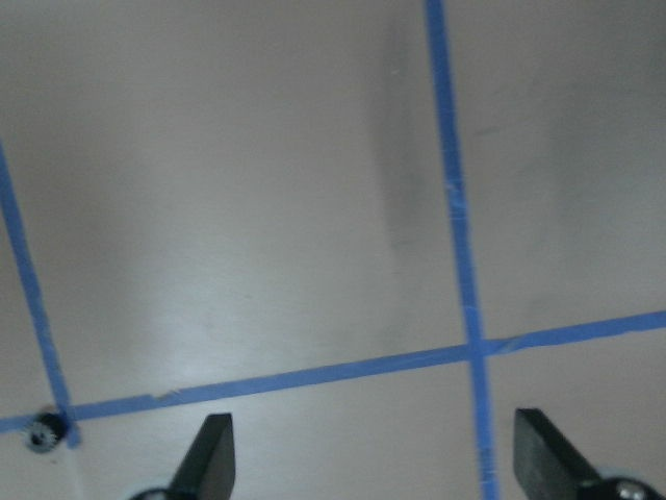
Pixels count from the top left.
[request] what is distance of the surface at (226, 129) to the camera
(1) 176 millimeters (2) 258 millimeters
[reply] 2
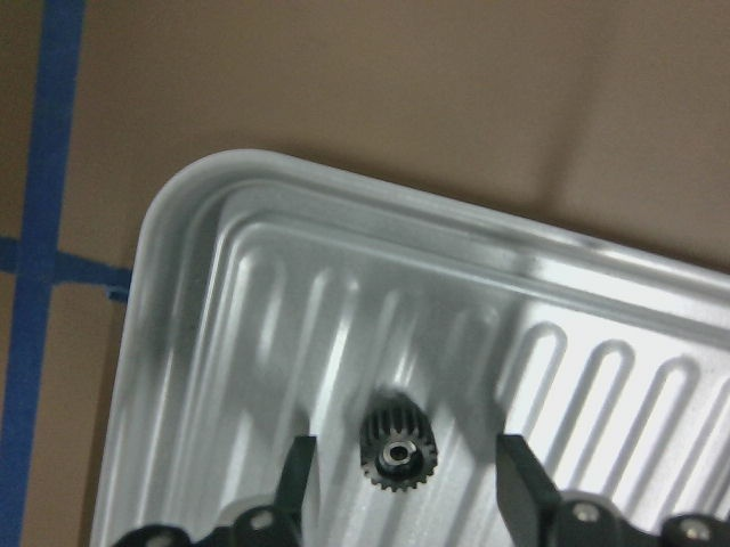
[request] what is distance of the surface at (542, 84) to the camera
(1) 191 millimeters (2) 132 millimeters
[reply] 2
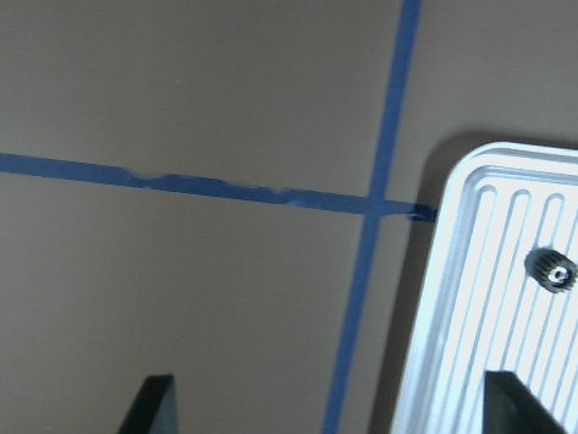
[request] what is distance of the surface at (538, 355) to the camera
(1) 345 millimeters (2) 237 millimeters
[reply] 1
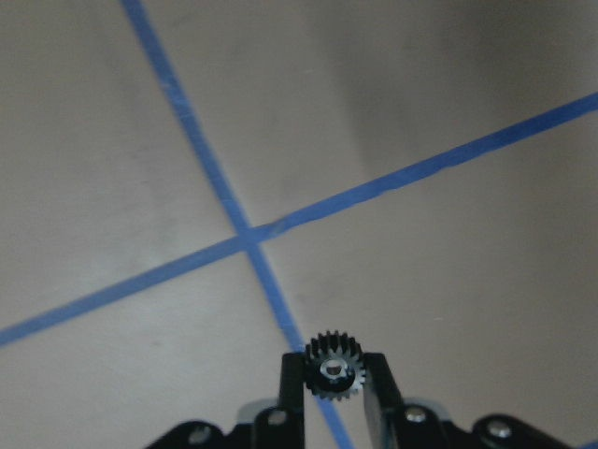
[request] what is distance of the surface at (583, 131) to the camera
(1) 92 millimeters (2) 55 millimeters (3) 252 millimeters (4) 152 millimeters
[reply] 3
